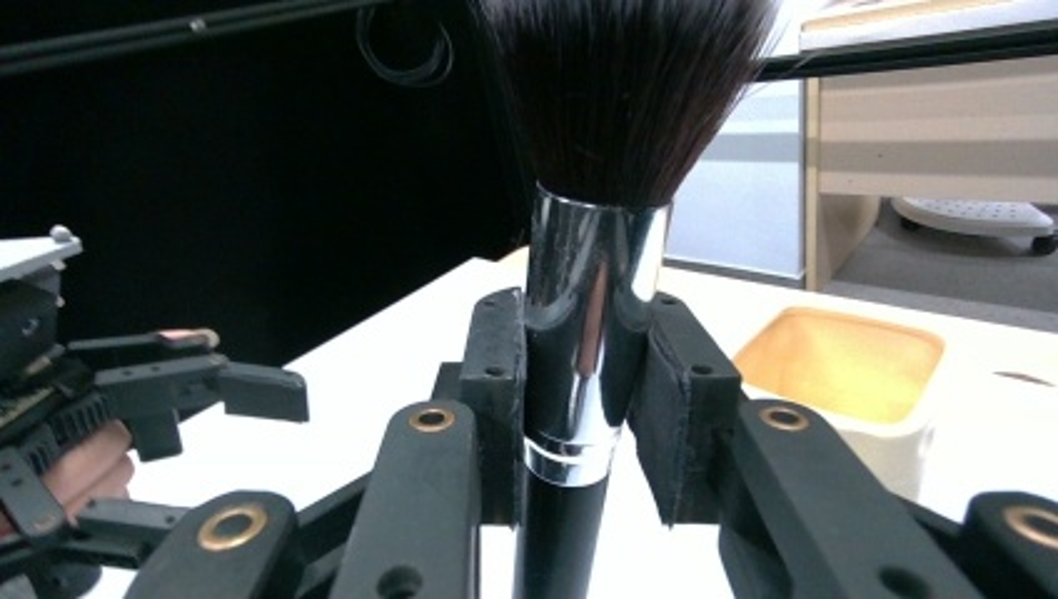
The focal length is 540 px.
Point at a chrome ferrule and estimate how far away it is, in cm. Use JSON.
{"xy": [597, 245], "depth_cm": 7.7}
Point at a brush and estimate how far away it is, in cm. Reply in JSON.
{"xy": [630, 71], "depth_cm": 6.4}
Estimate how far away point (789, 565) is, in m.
0.055
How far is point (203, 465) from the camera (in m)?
0.449
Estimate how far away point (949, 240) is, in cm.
166.6
